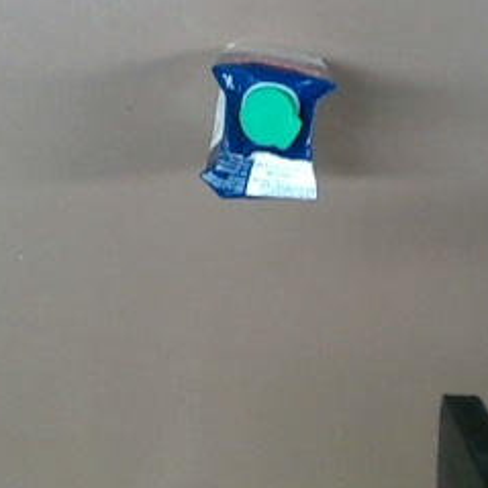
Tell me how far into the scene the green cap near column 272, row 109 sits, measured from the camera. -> 43 centimetres.
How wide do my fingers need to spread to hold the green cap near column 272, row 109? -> 3 centimetres.
